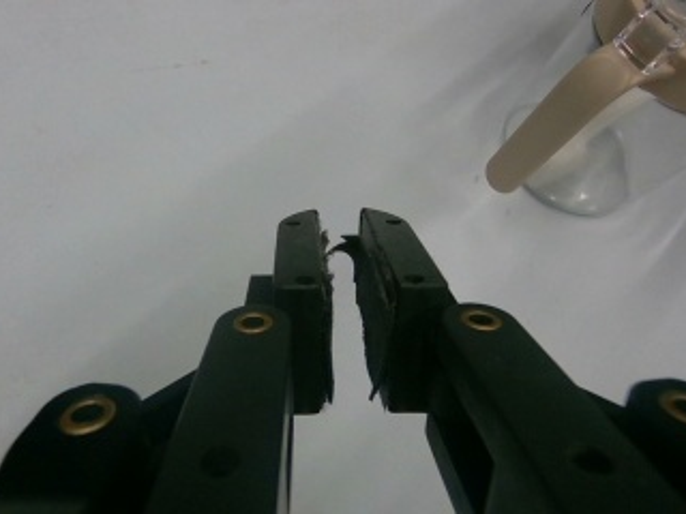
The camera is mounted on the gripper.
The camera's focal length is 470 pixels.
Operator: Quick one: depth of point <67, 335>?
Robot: 17.3 cm.
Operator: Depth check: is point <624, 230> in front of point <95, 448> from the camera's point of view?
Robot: No.
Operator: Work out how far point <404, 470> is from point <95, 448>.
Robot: 14.9 cm.
